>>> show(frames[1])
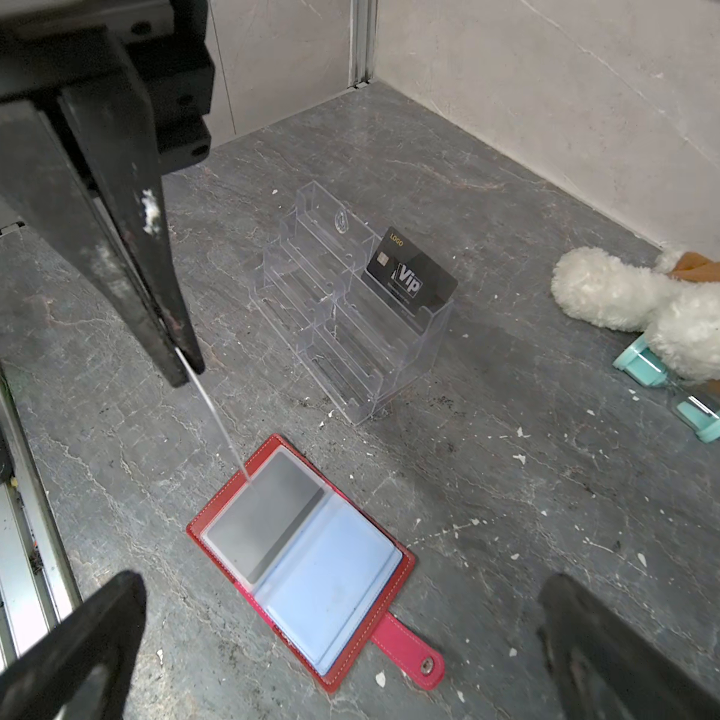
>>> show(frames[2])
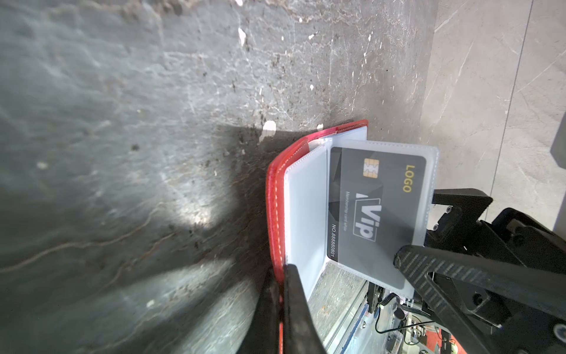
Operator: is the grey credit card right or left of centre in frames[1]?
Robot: left
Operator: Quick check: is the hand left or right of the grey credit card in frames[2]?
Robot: left
